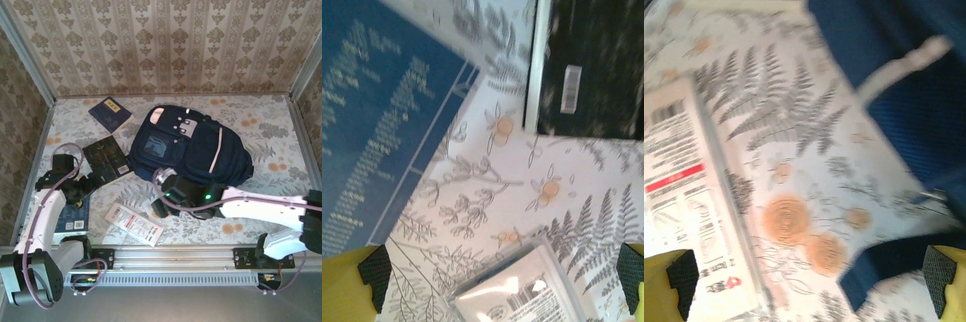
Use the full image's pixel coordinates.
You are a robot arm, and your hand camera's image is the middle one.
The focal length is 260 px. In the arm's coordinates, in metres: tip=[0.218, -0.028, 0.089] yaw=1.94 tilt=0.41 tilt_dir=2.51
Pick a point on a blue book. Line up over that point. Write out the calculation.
Blue book: pixel (349, 121)
Spot straight below the gripper: (460, 189)
Offset right in the image: about -0.055 m
Offset up in the image: about 0.046 m
Image right, in the arm's axes = (cos(yaw), sin(yaw)) = (cos(1.94), sin(1.94)) = (-0.361, 0.933)
Image up, in the arm's axes = (-sin(yaw), cos(yaw)) = (-0.933, -0.361)
Move = offset right * image right + offset up * image up = -0.055 * (-0.361, 0.933) + 0.046 * (-0.933, -0.361) = (-0.023, -0.068) m
Target = tip + move = (0.218, -0.028) + (-0.023, -0.068) = (0.195, -0.096) m
Length of the move = sqrt((-0.023)^2 + (-0.068)^2) = 0.072 m
Lined up already (within 0.02 m)? 0.072 >= 0.02, so no
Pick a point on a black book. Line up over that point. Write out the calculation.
Black book: pixel (617, 67)
Spot straight below the gripper: (460, 189)
Offset right in the image: about 0.098 m
Offset up in the image: about 0.073 m
Image right, in the arm's axes = (cos(yaw), sin(yaw)) = (cos(1.94), sin(1.94)) = (-0.361, 0.933)
Image up, in the arm's axes = (-sin(yaw), cos(yaw)) = (-0.933, -0.361)
Move = offset right * image right + offset up * image up = 0.098 * (-0.361, 0.933) + 0.073 * (-0.933, -0.361) = (-0.103, 0.065) m
Target = tip + move = (0.218, -0.028) + (-0.103, 0.065) = (0.115, 0.037) m
Length of the move = sqrt((-0.103)^2 + 0.065^2) = 0.122 m
Lined up already (within 0.02 m)? 0.122 >= 0.02, so no
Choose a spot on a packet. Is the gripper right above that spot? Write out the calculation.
Packet: pixel (523, 292)
Spot straight below the gripper: (460, 189)
Offset right in the image: about 0.044 m
Offset up in the image: about -0.089 m
Image right, in the arm's axes = (cos(yaw), sin(yaw)) = (cos(1.94), sin(1.94)) = (-0.361, 0.933)
Image up, in the arm's axes = (-sin(yaw), cos(yaw)) = (-0.933, -0.361)
Move = offset right * image right + offset up * image up = 0.044 * (-0.361, 0.933) + (-0.089) * (-0.933, -0.361) = (0.067, 0.073) m
Target = tip + move = (0.218, -0.028) + (0.067, 0.073) = (0.285, 0.045) m
Length of the move = sqrt(0.067^2 + 0.073^2) = 0.099 m
Lined up (within 0.02 m)? 0.099 >= 0.02, so no
